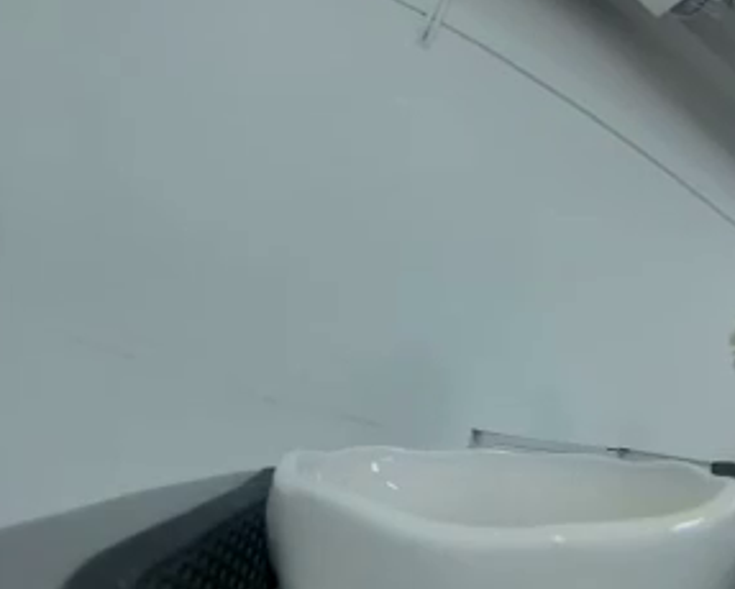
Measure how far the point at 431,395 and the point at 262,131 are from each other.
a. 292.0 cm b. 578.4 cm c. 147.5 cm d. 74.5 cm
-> d. 74.5 cm
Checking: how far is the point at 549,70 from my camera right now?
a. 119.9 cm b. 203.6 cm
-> a. 119.9 cm
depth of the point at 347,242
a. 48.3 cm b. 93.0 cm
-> b. 93.0 cm
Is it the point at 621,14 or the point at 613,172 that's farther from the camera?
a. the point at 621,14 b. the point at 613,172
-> a. the point at 621,14
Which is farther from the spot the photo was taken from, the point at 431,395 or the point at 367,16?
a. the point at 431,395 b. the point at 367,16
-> b. the point at 367,16
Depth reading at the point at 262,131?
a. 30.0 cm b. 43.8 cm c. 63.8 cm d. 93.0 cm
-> d. 93.0 cm
